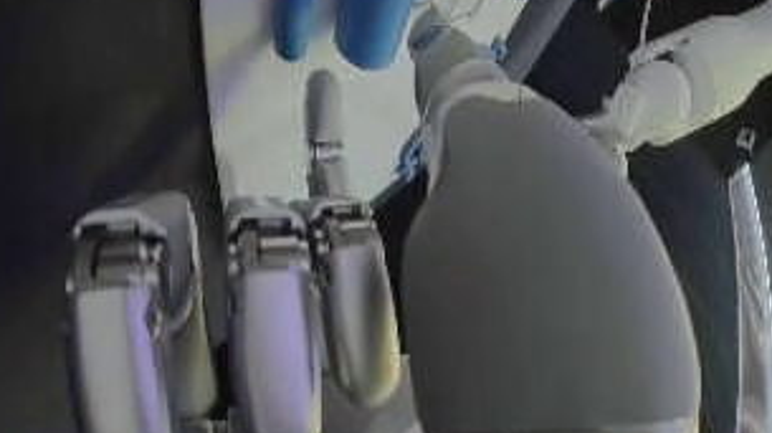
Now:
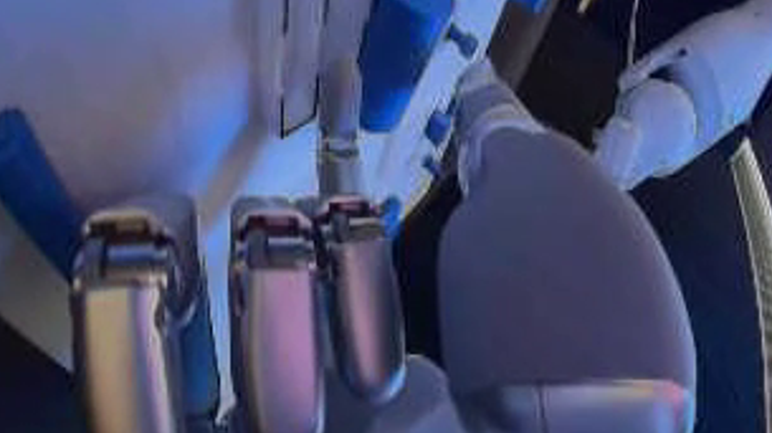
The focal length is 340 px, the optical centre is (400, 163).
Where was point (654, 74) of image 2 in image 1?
[660, 56]
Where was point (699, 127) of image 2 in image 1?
[693, 107]
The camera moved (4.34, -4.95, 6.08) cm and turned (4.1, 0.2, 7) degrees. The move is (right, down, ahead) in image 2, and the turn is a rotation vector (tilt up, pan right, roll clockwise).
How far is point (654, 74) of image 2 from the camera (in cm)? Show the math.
Same point in image 1: (660, 56)
Lens distortion: too large to triangulate
Estimated depth: about 32.6 cm
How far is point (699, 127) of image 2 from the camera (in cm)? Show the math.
Same point in image 1: (693, 107)
Lens distortion: too large to triangulate
Estimated depth: about 29.3 cm
